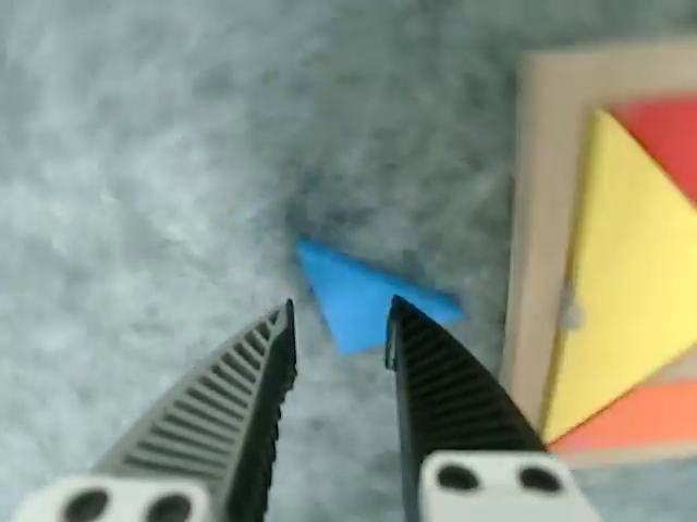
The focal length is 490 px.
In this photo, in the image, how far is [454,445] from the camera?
83 millimetres

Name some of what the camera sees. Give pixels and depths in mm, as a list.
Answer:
- blue triangle (365, 299): 124 mm

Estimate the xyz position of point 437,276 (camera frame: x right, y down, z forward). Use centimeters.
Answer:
(2.3, 0.3, 12.5)

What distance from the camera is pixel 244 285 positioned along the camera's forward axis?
4.94 inches

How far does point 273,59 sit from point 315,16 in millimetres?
11

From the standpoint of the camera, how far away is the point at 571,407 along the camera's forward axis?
0.137 metres

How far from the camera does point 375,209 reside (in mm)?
115

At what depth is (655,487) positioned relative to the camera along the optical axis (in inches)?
6.83

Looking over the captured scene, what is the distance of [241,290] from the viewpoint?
0.414ft

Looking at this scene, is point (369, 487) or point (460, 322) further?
point (369, 487)

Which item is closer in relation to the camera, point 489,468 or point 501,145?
point 489,468

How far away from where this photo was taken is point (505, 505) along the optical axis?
6.8 centimetres

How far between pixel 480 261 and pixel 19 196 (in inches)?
4.30

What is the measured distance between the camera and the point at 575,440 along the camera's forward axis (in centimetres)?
14.4

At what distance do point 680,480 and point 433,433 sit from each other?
0.141 meters

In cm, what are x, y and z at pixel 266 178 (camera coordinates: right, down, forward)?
(-1.8, -1.9, 11.1)
